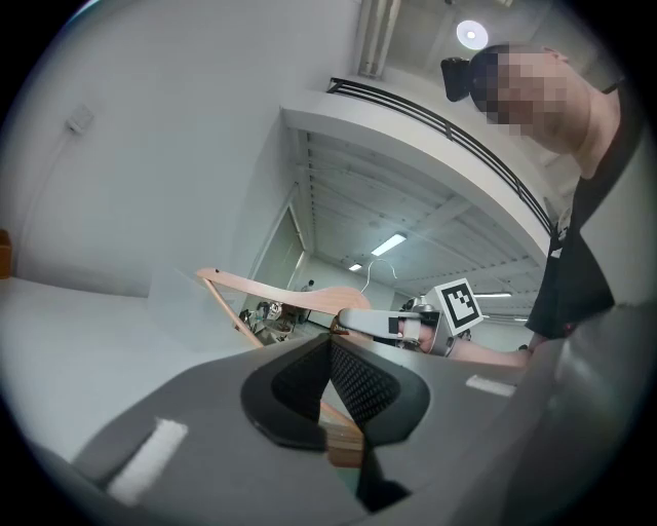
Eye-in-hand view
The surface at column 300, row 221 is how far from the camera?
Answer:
About 348.3 centimetres
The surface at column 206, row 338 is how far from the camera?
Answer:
About 44.1 centimetres
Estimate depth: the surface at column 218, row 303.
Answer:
About 46.6 centimetres
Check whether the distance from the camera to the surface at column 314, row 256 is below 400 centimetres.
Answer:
No
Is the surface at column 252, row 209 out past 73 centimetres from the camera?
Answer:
Yes
